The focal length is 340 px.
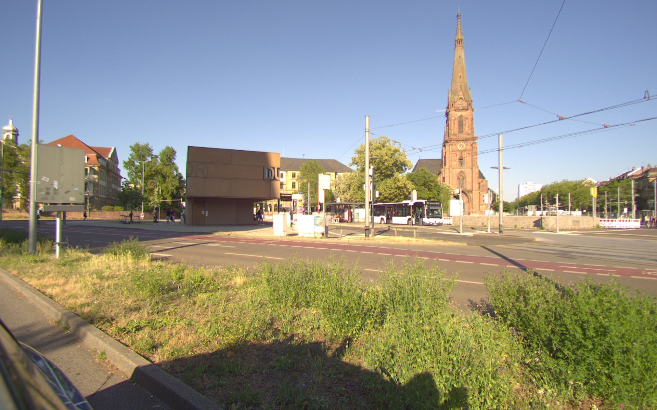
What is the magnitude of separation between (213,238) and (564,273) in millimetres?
17407

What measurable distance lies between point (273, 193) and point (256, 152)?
4455mm

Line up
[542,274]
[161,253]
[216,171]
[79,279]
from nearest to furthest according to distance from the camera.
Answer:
1. [79,279]
2. [542,274]
3. [161,253]
4. [216,171]

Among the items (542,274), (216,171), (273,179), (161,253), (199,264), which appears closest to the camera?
(542,274)

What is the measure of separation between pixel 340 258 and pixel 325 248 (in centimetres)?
273

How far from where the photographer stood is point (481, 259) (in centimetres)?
1133

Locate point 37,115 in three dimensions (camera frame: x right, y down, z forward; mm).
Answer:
(-9495, -2848, 11354)

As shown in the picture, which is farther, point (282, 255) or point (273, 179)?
point (273, 179)

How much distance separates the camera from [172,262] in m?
10.8

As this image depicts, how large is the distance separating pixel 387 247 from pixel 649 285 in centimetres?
863

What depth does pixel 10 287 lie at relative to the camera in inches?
255

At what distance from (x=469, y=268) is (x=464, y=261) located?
1.19 metres

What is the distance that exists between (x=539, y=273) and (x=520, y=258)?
2.87 metres

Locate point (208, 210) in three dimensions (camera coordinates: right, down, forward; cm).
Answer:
(-1228, 75, 3640)

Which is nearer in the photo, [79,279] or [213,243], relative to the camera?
[79,279]

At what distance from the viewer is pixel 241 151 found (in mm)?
34408

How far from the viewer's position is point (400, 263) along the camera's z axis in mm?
10314

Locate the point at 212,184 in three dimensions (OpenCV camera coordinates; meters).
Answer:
(-10.84, -1.87, 33.27)

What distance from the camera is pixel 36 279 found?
21.7 feet

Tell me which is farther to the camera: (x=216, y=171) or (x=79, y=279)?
(x=216, y=171)

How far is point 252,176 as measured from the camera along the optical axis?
3478 cm

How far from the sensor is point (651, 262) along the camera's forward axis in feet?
36.3

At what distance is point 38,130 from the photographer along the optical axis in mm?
11419
